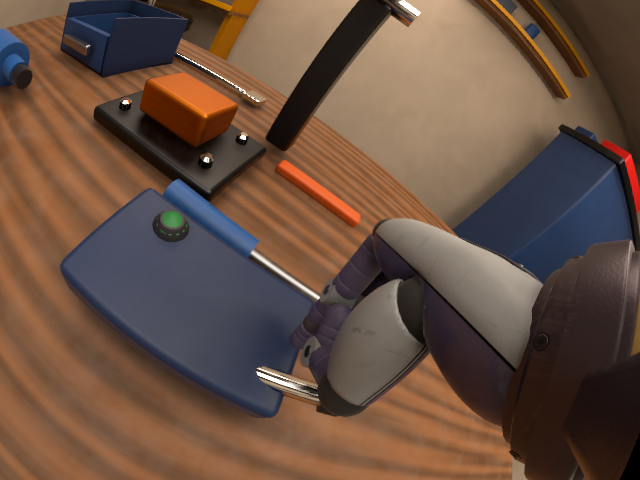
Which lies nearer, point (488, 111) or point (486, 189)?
point (488, 111)

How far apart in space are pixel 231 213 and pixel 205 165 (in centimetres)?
7.3

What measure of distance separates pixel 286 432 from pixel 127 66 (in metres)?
0.70

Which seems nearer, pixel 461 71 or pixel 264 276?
pixel 264 276

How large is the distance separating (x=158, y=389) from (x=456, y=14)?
8.963ft

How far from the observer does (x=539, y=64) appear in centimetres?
127.5

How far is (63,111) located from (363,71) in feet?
7.58

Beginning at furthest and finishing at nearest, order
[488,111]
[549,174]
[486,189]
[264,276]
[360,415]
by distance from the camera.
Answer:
[486,189]
[488,111]
[549,174]
[360,415]
[264,276]

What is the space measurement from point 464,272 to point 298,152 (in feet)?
1.69

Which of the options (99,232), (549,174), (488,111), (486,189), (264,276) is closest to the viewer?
(99,232)

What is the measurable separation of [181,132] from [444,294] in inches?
14.01

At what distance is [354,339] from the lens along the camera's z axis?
0.272 ft

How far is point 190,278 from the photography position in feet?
0.59

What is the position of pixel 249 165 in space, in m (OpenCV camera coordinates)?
(-0.110, -0.116, 0.378)

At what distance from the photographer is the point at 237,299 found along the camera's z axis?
0.19 m

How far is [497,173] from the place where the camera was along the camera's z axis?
2.14 meters

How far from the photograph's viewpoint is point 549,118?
1604 millimetres

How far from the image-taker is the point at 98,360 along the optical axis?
0.14m

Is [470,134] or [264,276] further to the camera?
[470,134]

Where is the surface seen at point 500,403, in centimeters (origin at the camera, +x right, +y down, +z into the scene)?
(4.3, 3.9, 4.1)

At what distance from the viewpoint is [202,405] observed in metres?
0.17

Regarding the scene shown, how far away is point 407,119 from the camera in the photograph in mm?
2119

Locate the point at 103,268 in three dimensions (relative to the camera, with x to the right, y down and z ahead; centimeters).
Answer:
(-15.6, 2.1, 13.8)
